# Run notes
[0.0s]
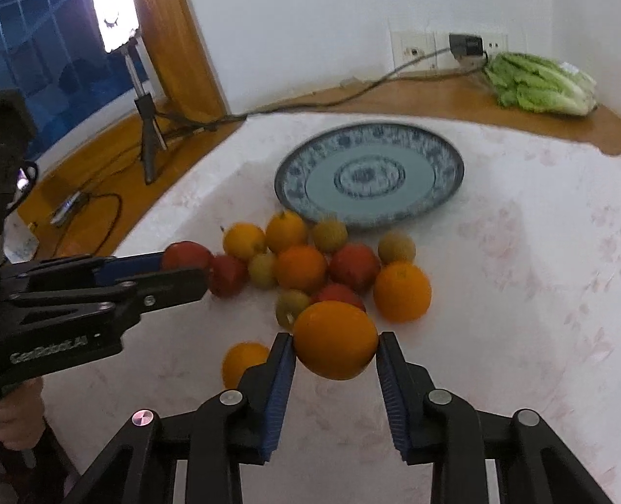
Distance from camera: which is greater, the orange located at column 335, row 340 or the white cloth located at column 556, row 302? white cloth
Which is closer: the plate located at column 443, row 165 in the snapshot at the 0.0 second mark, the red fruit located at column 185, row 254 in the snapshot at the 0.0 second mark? red fruit
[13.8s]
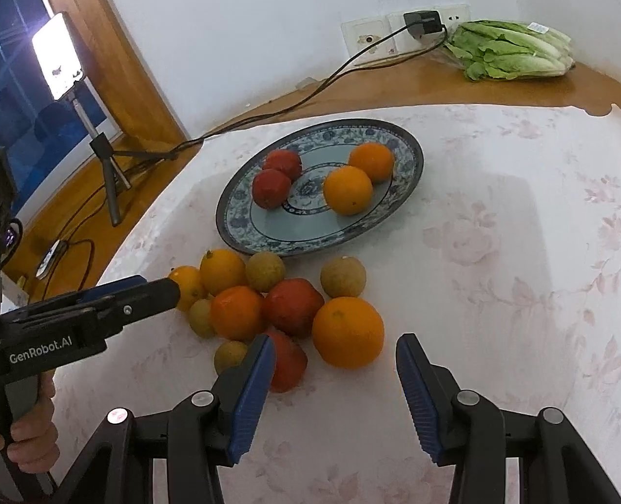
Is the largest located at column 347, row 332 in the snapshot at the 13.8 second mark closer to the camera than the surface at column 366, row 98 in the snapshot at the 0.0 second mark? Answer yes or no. yes
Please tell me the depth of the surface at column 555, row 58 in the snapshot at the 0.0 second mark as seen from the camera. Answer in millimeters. 412
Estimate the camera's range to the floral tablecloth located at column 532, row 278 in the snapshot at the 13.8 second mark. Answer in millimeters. 134
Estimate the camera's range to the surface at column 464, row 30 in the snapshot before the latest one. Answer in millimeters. 413
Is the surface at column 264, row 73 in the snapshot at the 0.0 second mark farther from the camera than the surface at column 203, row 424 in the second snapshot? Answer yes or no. yes
